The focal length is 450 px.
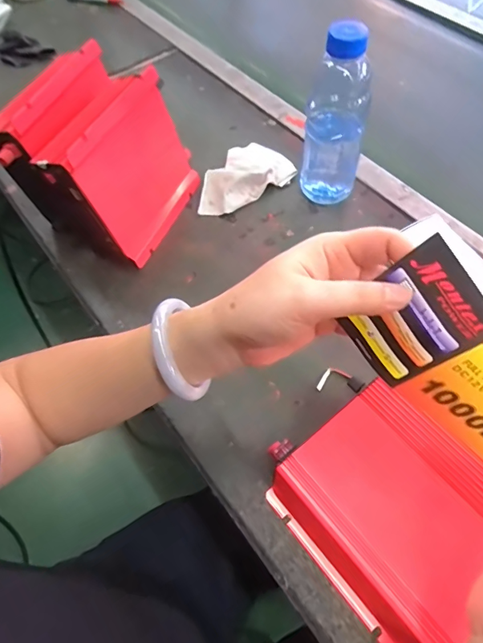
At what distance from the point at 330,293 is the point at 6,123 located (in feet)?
1.378

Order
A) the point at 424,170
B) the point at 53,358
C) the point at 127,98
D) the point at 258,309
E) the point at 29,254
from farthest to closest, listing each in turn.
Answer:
1. the point at 29,254
2. the point at 424,170
3. the point at 127,98
4. the point at 53,358
5. the point at 258,309

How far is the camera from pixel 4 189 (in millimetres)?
605

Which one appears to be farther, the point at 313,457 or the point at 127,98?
the point at 127,98

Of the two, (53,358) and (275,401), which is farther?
(275,401)

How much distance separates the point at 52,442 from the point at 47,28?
0.749m

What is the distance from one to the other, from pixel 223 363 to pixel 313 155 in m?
0.352

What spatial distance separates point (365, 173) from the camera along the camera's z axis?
2.011 feet

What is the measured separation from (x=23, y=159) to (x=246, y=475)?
40.7cm

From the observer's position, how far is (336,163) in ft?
1.784

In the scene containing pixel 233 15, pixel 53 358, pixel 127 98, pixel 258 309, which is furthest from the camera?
pixel 233 15

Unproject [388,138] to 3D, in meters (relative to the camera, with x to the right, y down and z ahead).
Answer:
(0.272, -0.340, 0.816)

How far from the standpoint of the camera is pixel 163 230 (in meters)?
0.579

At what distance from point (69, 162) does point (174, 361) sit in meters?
0.261

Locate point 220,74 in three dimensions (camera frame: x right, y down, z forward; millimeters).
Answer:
(-36, -427, 761)

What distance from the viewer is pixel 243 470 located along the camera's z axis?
445mm

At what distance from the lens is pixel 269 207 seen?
0.604m

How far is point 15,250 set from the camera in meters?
1.389

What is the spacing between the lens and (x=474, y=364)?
9.27 inches

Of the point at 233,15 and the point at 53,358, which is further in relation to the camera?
the point at 233,15

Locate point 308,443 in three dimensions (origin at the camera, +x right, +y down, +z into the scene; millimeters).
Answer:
(57, 104, 380)

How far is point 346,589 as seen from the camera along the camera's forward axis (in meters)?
0.378

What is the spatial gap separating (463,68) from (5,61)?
2.490 feet
